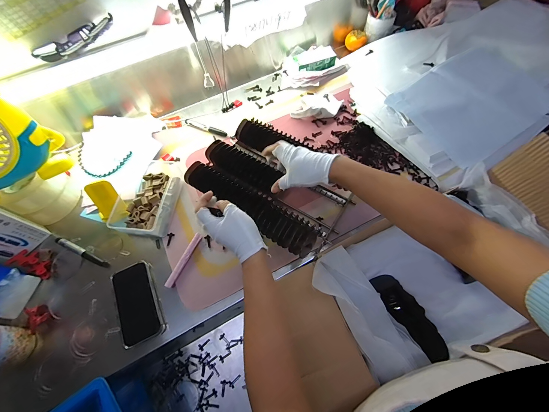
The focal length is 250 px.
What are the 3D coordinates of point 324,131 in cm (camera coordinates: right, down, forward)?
(14.2, -21.0, 68.9)

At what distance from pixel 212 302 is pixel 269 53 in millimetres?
829

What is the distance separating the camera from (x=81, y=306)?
0.594m

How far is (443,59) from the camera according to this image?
2.381 ft

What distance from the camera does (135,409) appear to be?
20.17 inches

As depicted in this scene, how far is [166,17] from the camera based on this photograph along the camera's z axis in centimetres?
54.3

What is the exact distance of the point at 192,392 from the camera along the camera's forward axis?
0.541m

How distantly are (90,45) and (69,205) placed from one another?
1.231 ft

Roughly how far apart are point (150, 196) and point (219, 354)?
0.408 metres

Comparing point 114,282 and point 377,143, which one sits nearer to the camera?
point 114,282

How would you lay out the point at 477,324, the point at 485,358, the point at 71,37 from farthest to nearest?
1. the point at 71,37
2. the point at 477,324
3. the point at 485,358

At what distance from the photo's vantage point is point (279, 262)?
0.564m

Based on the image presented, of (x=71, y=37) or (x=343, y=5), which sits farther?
(x=343, y=5)

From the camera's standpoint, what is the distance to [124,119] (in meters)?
0.659

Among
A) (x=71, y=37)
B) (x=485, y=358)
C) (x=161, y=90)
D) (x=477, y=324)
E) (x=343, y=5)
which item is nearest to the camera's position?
(x=485, y=358)

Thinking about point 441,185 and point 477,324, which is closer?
point 477,324

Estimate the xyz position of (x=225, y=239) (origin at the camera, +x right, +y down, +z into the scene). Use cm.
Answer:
(-7.8, 5.3, 39.1)

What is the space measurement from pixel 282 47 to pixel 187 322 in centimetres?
84.7

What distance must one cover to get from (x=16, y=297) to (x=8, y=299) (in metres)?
0.011

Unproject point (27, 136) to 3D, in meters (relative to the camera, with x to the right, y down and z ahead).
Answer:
(-0.474, -0.133, 0.470)

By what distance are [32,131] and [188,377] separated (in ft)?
1.984

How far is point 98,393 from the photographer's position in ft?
1.400

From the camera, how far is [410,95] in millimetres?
659
